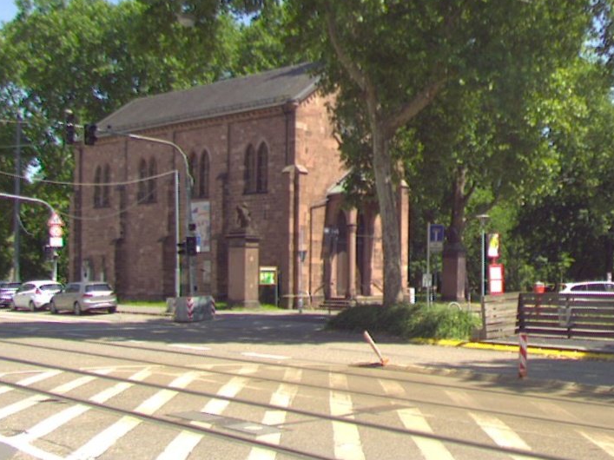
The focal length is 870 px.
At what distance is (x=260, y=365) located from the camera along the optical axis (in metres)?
13.7

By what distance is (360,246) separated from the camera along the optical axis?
148 ft

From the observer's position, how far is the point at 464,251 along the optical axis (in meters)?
50.9

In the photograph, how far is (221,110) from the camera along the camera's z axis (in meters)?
45.2

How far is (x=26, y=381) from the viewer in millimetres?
12083

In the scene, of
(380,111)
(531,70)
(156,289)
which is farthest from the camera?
(156,289)

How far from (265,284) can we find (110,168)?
14970 millimetres

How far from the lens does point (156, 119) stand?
4949cm

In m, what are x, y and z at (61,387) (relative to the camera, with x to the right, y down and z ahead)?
(-3.02, 1.92, 11.36)

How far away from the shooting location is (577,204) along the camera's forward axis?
71.3 m

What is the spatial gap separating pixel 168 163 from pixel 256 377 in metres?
37.6

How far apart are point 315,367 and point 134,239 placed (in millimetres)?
38962

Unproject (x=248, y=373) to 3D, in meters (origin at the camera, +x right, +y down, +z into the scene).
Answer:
(-0.79, 2.00, 12.62)

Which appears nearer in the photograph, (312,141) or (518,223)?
(312,141)

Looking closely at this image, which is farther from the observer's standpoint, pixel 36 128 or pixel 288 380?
pixel 36 128

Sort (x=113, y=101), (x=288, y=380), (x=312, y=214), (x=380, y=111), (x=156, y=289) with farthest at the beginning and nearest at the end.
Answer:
(x=113, y=101) → (x=156, y=289) → (x=312, y=214) → (x=380, y=111) → (x=288, y=380)

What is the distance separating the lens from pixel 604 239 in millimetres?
67022

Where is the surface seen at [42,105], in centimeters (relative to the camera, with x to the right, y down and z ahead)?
(-1842, -853, 6528)

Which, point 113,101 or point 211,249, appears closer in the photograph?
point 211,249

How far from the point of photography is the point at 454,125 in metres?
29.8

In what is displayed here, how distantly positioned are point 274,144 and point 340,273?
23.2 ft

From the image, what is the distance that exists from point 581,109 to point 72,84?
1795 inches

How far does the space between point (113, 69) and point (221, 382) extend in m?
53.6
